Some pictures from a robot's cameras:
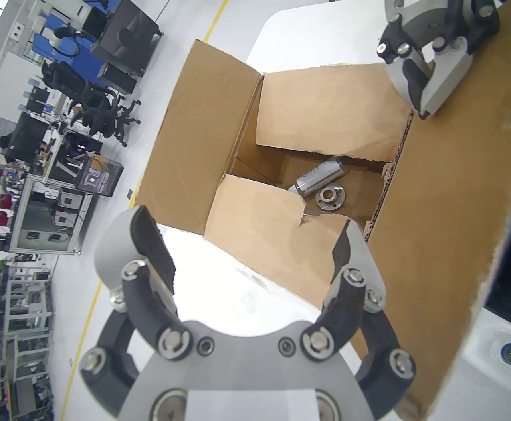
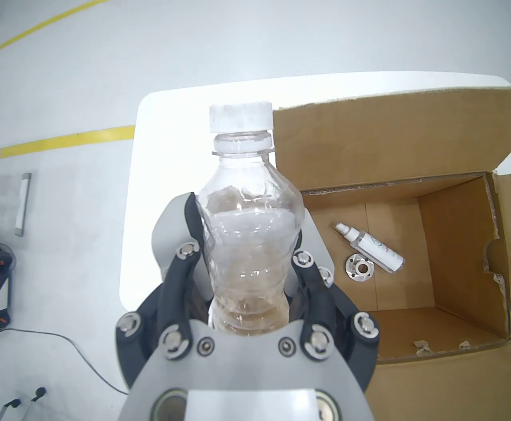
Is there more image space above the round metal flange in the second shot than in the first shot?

yes

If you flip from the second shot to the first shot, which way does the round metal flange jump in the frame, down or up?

up

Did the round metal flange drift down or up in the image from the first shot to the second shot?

down

